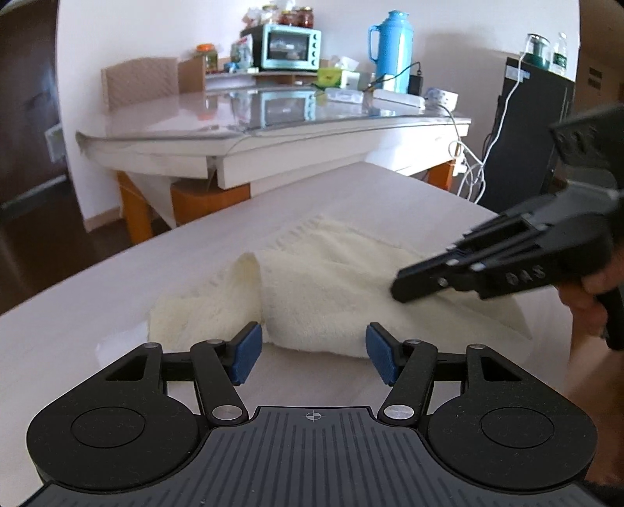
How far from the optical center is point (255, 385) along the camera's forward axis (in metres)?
0.164

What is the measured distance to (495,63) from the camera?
0.972m

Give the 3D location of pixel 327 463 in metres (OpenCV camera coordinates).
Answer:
(0.003, 0.037, 0.043)

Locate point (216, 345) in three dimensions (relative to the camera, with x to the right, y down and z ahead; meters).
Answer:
(-0.036, 0.033, 0.102)

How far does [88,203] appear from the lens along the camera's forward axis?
137.2cm

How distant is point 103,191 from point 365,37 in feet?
5.978

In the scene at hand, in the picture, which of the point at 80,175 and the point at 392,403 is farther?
the point at 80,175

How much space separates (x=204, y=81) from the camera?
1182mm

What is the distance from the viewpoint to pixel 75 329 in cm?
17.5

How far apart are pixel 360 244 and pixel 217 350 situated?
0.204 meters

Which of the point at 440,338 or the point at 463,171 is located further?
the point at 463,171

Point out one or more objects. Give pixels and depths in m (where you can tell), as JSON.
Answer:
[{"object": "mint toaster oven", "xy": [291, 47], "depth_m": 1.479}, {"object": "blue thermos jug", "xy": [392, 49], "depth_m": 0.797}, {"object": "glass-topped dining table", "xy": [273, 117]}]

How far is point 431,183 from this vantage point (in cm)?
101.9

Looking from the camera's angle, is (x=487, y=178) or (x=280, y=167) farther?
(x=487, y=178)

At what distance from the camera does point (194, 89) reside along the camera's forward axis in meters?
1.244

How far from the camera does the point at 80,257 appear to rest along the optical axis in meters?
1.240

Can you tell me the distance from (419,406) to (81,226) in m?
2.110

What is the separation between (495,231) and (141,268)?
305mm
